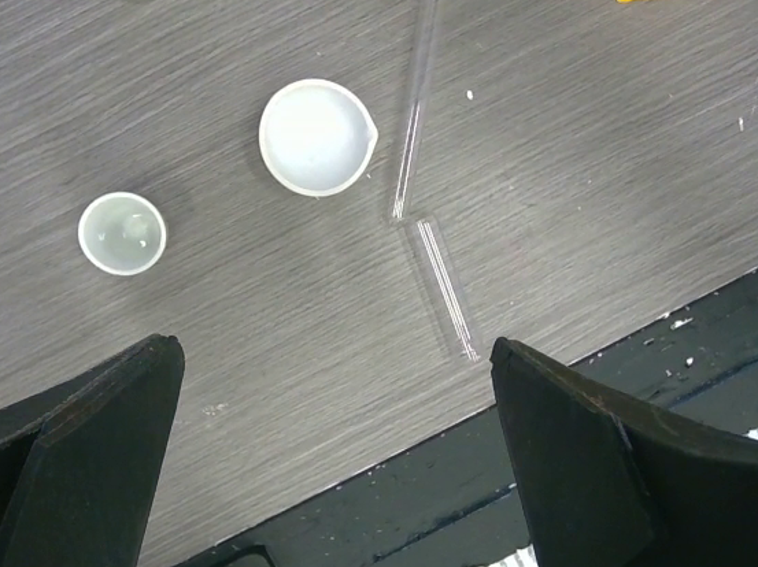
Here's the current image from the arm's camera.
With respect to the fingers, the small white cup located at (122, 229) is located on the left.
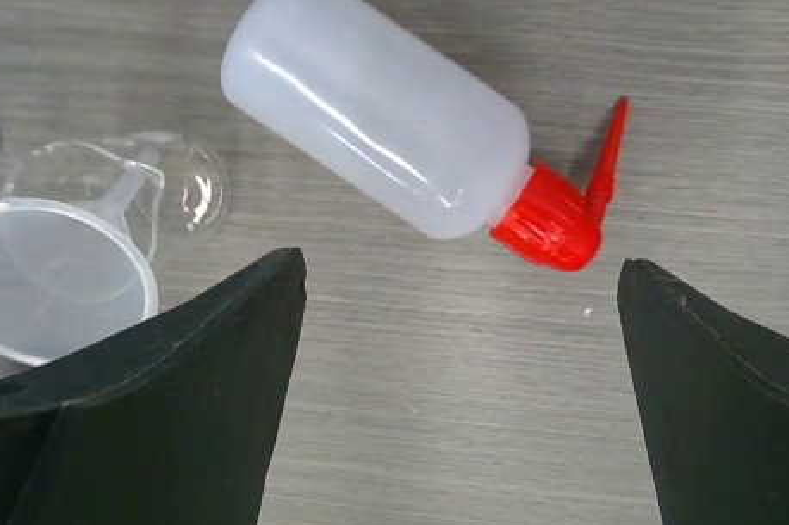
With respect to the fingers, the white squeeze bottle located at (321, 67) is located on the left.
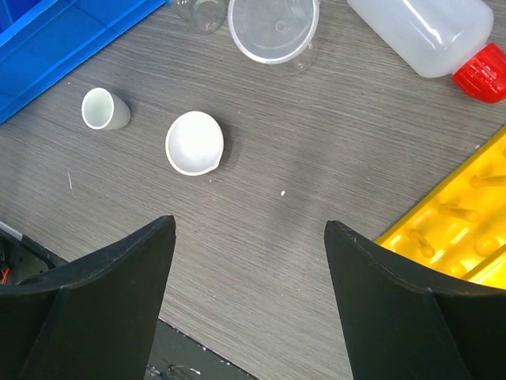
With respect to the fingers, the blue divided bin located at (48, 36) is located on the left.
